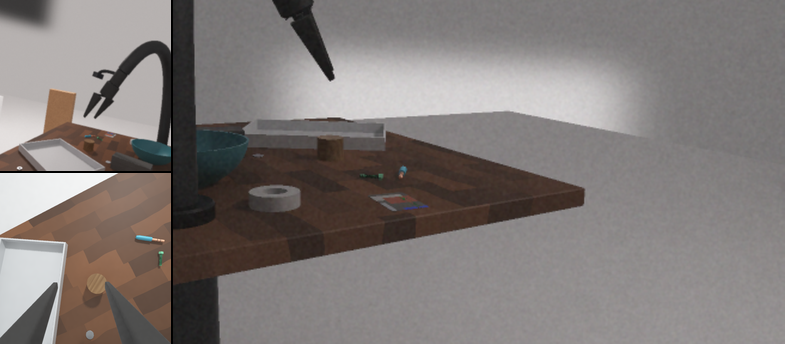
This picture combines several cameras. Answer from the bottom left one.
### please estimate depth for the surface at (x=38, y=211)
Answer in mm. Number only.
1134

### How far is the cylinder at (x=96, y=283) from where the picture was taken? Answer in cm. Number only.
26.7

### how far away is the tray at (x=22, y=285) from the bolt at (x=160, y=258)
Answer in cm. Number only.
36.1

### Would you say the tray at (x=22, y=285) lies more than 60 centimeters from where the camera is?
No

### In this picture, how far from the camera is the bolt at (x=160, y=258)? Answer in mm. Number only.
295

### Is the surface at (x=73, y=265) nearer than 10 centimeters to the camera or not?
No

